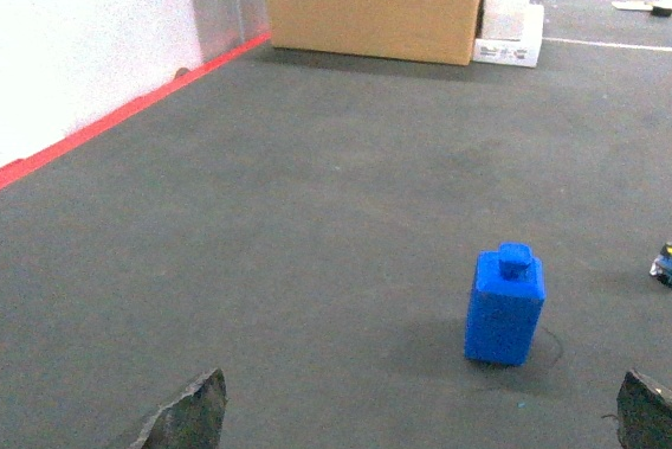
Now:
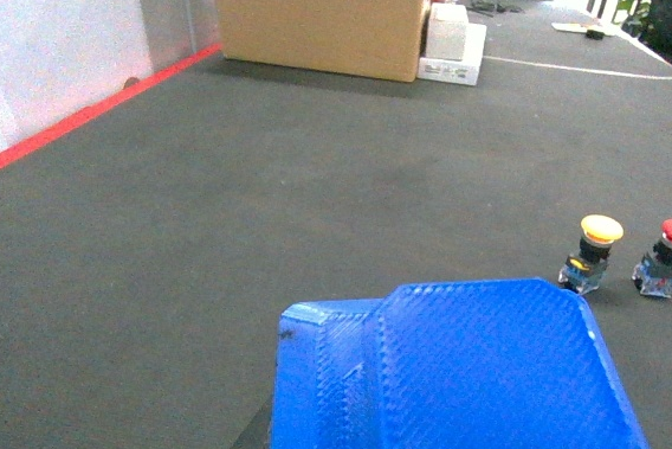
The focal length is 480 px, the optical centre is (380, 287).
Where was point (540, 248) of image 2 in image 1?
[624, 236]
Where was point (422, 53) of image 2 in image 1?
[478, 35]
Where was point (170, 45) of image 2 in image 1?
[220, 35]
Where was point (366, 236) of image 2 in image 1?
[429, 223]
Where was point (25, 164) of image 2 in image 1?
[79, 153]
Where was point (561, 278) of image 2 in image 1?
[653, 270]
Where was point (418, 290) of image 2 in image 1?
moved
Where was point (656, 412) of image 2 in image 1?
out of view
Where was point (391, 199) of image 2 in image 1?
[453, 184]
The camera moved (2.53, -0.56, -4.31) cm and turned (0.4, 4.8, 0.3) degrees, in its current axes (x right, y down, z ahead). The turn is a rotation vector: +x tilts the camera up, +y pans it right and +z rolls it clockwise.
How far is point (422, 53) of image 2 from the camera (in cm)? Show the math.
Match in image 1: (478, 35)
Lens distortion: small
Corrected for the turn = (478, 35) rotated by (-0.4, -4.8, -0.3) degrees = (435, 42)
Shift in x = 435 - 422 = 13 px
Pixels from centre = 435 - 380 = 55 px
Depth = (focal length * move right - pixels from centre * move ahead) / shift = (480 * 2.53 - 55 * (-4.31)) / 13 = (1214.4 - (-237.05)) / 13 = 1451.45 / 13 = 111.7 cm
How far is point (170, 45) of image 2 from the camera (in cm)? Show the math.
Match in image 1: (220, 35)
Lens distortion: small
Corrected for the turn = (220, 35) rotated by (-0.4, -4.8, -0.3) degrees = (173, 32)
Shift in y = 32 - 45 = -13 px
Pixels from centre = 32 - 287 = -255 px
Depth = (focal length * move down - pixels from centre * move ahead) / shift = (480 * (-0.56) - (-255) * (-4.31)) / (-13) = (-268.8 - 1099.05) / (-13) = -1367.85 / (-13) = 105.2 cm
